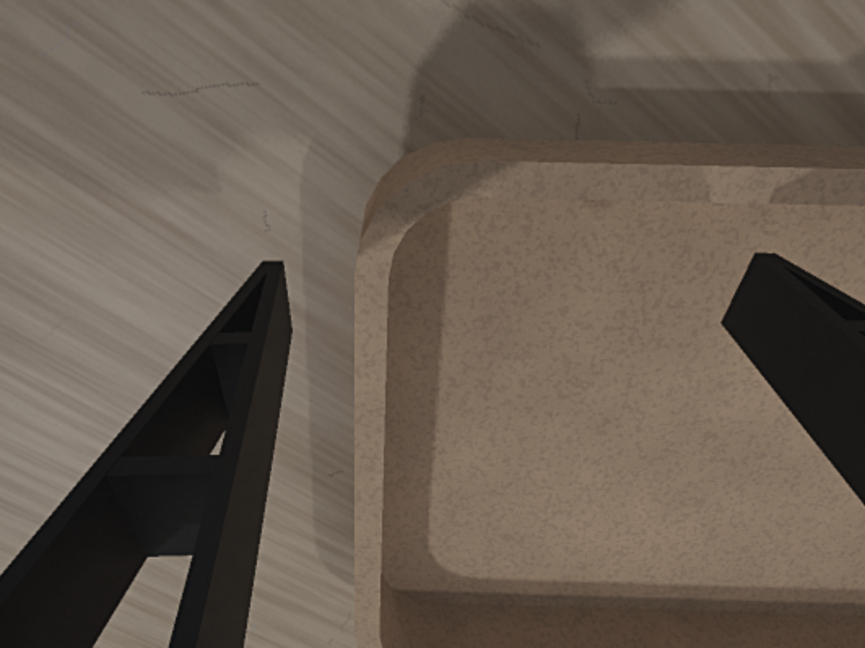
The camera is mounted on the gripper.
Question: Which way to the tray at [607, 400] from the tool tip, left or right?
Answer: right

Question: fingertips—the spot at [7, 169] distance (m)? Just the number.
Answer: 0.13

Question: How far must the fingertips go to be at the spot at [98, 416] (m)? Just the number.
Answer: 0.14

Question: How far does the TCP still need to travel forward to reach the level of the tray (m)? Just the number.
Answer: 0.02

